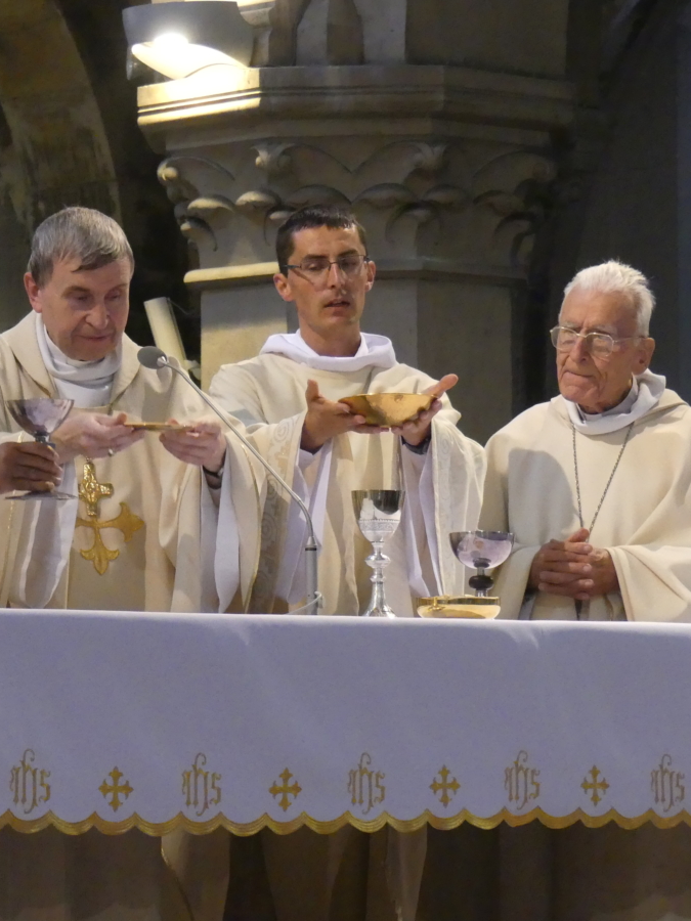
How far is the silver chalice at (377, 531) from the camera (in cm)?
743.5
